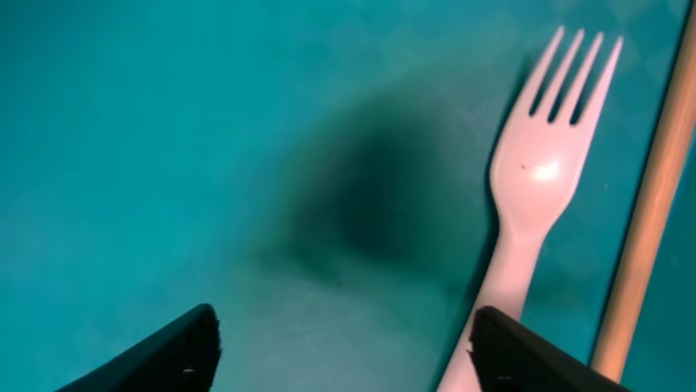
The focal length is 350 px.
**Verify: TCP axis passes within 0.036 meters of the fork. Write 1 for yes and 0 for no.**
0

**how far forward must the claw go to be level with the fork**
approximately 0.029 meters

